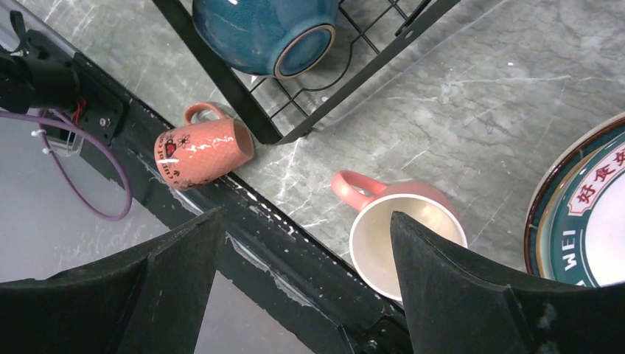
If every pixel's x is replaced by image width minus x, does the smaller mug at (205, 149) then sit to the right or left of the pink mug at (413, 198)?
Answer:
right
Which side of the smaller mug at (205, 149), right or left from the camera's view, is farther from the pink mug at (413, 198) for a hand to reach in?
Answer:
left
